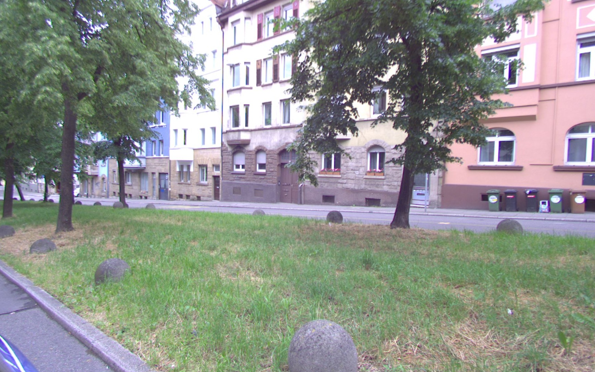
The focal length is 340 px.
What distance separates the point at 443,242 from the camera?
19.8ft

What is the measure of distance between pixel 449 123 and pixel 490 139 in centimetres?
77

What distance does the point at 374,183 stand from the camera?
64.3 feet

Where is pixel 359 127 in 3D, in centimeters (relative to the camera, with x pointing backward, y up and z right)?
(-730, 120, 131)

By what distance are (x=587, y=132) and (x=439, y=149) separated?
11.2 m

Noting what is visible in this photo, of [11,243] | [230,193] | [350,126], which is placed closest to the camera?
[350,126]

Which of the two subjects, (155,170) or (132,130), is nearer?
(132,130)

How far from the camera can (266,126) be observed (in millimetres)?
25773

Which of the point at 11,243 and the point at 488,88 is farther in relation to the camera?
the point at 11,243

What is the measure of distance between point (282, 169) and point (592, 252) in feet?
66.9

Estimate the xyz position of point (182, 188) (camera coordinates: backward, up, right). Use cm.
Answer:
(-3277, -22, -1104)

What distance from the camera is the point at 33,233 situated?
10.0 metres

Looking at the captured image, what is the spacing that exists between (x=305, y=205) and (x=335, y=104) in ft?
52.6

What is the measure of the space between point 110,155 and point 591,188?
21263 mm

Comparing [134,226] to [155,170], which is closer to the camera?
[134,226]

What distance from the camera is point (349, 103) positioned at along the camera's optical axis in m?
7.16

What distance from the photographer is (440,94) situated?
6441 mm

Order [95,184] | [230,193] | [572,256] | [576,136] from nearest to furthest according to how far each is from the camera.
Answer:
1. [572,256]
2. [576,136]
3. [230,193]
4. [95,184]

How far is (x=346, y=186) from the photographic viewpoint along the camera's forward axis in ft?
68.3

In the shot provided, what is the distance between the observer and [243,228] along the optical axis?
873cm

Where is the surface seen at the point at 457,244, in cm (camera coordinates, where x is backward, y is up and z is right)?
(-595, -96, 270)

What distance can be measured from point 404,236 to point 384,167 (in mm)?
15814

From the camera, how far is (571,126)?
14.1 meters
